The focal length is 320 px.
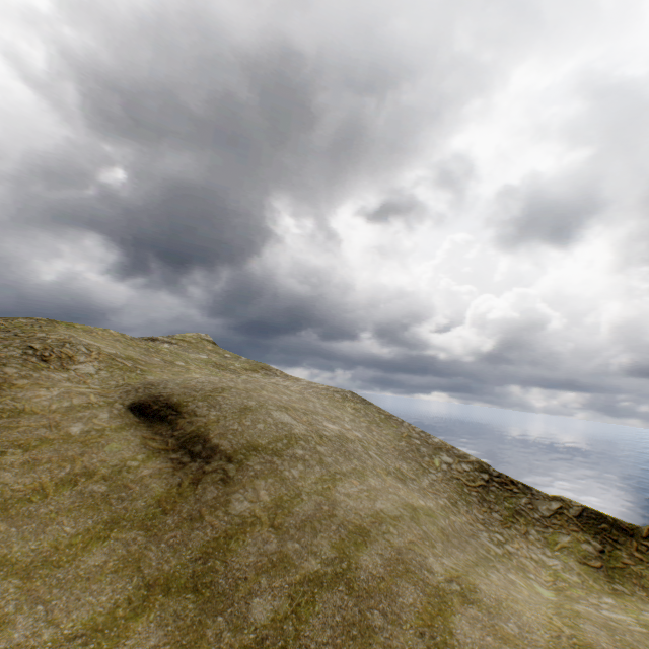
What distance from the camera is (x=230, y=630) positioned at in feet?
27.0

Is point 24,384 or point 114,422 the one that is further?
point 24,384

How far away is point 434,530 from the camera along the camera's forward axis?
1538cm

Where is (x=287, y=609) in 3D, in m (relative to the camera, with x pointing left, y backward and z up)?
(1.01, -8.82, -7.76)

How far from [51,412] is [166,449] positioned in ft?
21.3

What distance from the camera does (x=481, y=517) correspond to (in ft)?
77.0

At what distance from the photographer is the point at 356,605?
30.0 ft

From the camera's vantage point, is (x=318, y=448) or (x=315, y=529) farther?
(x=318, y=448)

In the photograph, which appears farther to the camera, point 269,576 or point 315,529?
point 315,529

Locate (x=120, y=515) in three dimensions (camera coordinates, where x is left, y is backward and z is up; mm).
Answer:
(7020, -11148, -6567)

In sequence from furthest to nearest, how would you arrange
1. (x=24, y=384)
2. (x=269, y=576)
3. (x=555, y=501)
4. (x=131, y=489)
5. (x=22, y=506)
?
(x=555, y=501) > (x=24, y=384) > (x=131, y=489) > (x=22, y=506) > (x=269, y=576)

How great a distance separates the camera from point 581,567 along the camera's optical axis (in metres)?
20.8

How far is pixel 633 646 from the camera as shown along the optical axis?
978 cm

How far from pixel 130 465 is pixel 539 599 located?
18607mm

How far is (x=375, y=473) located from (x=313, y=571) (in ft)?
32.0

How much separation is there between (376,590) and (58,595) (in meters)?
8.52

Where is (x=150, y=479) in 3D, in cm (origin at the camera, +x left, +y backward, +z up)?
(695, -1297, -618)

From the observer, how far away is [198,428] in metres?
16.5

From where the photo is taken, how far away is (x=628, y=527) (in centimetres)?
2383

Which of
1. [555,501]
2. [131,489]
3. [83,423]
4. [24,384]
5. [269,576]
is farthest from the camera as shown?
[555,501]

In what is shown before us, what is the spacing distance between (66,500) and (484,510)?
1039 inches

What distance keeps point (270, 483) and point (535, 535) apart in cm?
2181

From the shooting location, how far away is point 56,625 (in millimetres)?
7559
